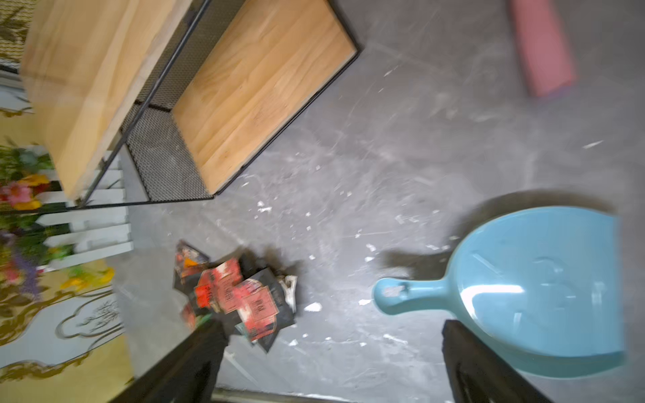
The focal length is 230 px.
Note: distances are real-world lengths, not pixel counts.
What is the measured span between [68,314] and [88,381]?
15.1 cm

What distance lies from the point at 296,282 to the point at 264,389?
0.652 ft

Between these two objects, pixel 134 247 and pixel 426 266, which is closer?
pixel 426 266

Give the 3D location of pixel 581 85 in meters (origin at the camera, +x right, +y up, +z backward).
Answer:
(0.207, 0.090, -0.185)

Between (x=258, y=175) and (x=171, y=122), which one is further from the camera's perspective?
(x=171, y=122)

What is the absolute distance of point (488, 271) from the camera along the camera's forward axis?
212 millimetres

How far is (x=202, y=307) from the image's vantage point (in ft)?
1.305

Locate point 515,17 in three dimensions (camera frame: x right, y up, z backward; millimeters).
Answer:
(161, 149, -195)

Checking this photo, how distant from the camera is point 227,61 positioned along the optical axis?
319mm

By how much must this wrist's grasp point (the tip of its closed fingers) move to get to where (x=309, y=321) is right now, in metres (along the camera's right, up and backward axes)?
(-0.028, -0.108, -0.228)

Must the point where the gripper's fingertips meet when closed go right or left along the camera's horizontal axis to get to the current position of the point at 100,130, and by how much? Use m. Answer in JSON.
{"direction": "left", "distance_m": 0.188}

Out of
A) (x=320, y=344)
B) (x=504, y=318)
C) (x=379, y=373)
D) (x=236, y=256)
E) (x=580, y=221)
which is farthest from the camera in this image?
(x=236, y=256)

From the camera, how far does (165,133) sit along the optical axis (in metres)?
0.415

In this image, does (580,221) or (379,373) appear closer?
(580,221)

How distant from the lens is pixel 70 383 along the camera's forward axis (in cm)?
49.2

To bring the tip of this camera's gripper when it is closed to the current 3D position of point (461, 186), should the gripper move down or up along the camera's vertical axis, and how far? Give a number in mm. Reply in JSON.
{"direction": "up", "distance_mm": 65}

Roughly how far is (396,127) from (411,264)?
0.143m

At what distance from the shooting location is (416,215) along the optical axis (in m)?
0.250

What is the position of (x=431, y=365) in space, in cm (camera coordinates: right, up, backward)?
(11.8, -17.4, -25.9)

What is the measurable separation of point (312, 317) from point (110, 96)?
1.012ft

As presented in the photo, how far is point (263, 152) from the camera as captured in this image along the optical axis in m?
0.326

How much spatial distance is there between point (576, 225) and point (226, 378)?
1.753 feet

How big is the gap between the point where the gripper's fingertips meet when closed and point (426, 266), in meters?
0.188

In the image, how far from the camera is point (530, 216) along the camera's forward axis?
19.4 cm

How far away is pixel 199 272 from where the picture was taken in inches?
15.93

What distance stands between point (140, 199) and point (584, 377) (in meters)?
0.696

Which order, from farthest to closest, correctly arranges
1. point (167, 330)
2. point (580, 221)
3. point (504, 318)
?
point (167, 330)
point (504, 318)
point (580, 221)
